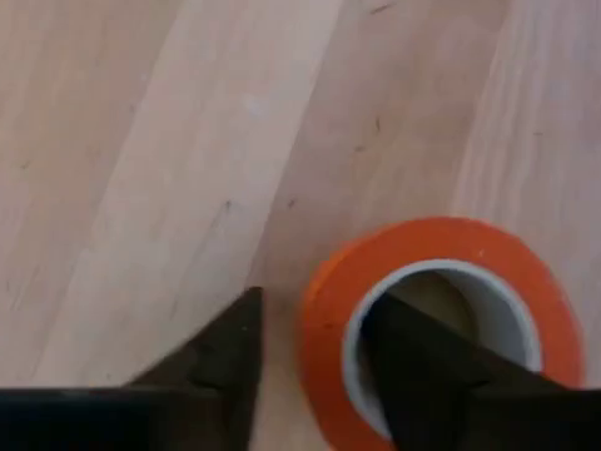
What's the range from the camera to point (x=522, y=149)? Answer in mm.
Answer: 110 millimeters.
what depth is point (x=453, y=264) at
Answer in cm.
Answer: 8.7 centimeters.
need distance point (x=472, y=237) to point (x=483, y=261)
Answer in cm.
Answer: 0.5 centimeters.
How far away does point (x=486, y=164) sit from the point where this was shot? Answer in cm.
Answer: 10.9 centimeters.
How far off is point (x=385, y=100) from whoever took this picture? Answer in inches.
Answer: 4.3 inches.
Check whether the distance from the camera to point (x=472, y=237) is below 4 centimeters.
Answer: No.
